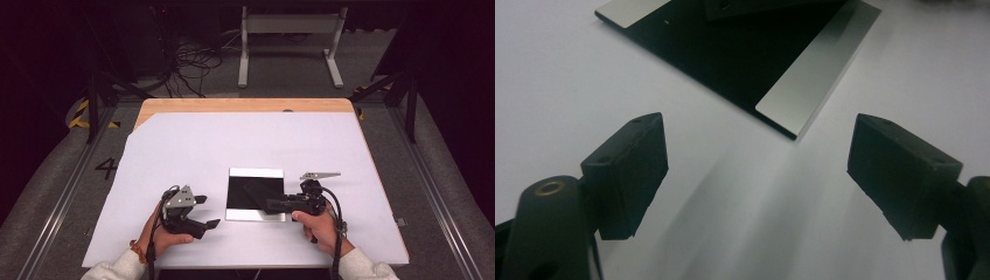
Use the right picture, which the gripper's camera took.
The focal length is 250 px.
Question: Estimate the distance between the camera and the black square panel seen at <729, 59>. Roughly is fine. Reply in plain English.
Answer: 17 cm.

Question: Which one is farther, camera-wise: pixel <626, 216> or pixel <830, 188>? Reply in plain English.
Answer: The farther one is pixel <830, 188>.

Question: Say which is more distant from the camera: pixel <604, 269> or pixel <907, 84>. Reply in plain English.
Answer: Pixel <907, 84> sits farther back.

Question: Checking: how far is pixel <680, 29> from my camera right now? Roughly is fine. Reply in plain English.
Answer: Somewhere near 18 cm.

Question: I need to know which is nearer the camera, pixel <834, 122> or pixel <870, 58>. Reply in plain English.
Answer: Pixel <834, 122> is closest.

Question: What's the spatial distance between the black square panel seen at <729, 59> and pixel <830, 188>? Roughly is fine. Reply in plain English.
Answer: Straight line: 10 cm.

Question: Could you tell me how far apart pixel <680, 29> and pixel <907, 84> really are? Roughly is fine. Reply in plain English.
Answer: 17 cm

